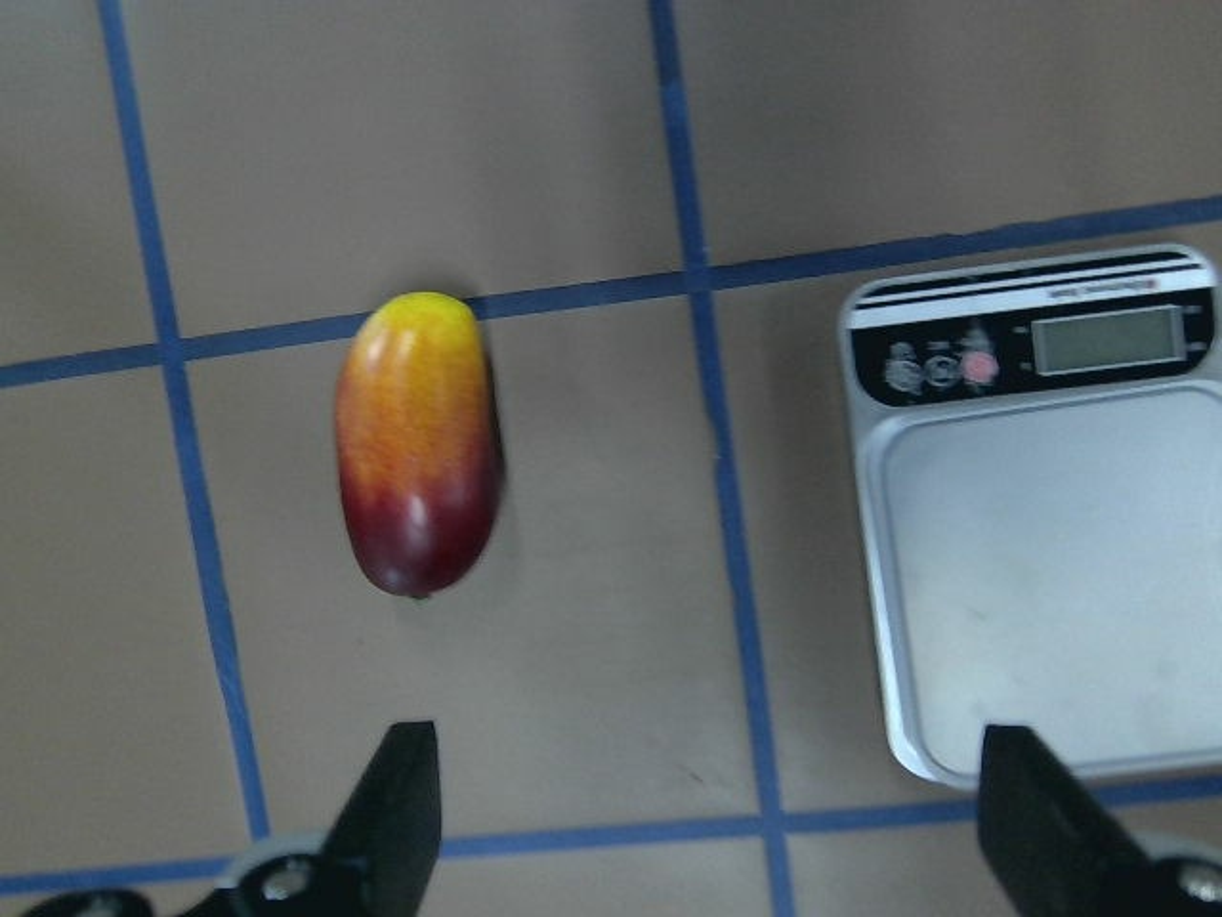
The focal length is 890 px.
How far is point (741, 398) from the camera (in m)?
0.375
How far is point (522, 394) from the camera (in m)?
0.380
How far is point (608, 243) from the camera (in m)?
0.373
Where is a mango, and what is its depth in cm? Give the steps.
Pixel: (417, 434)
Edges: (397, 297), (437, 590)
Size in pixels = sqrt((437 - 397)^2 + (590 - 297)^2) = 296 px
Real size: about 11.6 cm
Distance from the camera = focal length * real size / size in pixels = 890 * 11.6 / 296 = 34.9 cm
